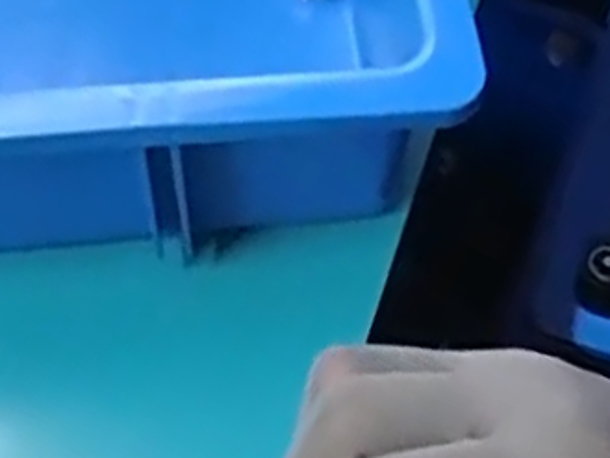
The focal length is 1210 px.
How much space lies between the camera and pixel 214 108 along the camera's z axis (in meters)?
0.347

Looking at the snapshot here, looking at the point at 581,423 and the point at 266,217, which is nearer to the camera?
the point at 581,423

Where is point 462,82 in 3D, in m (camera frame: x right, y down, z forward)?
(0.046, -0.042, 0.348)

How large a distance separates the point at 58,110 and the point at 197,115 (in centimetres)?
3.9

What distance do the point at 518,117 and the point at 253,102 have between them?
0.786 metres

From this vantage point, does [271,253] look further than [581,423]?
Yes

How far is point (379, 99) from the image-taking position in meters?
0.347

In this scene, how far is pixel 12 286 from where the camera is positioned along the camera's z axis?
420mm

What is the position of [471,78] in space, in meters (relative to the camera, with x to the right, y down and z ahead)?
(0.049, -0.044, 0.349)

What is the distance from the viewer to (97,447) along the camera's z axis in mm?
439

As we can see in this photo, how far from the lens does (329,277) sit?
1.414 ft

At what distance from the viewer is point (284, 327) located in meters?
0.427

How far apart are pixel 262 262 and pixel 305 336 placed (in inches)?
1.19

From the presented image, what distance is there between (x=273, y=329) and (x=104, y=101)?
0.118 m

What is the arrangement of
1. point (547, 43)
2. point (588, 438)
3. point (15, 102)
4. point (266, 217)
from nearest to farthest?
point (588, 438) < point (15, 102) < point (266, 217) < point (547, 43)

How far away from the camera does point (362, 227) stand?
1.422ft

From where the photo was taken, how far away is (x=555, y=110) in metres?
1.075

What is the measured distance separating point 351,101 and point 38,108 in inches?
3.48

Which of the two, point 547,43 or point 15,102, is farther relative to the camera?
point 547,43

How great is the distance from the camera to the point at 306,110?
0.344 m

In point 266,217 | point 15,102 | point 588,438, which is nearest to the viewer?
point 588,438

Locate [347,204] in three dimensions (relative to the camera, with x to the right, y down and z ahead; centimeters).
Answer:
(1.5, -0.9, 43.2)

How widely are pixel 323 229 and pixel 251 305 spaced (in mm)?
37
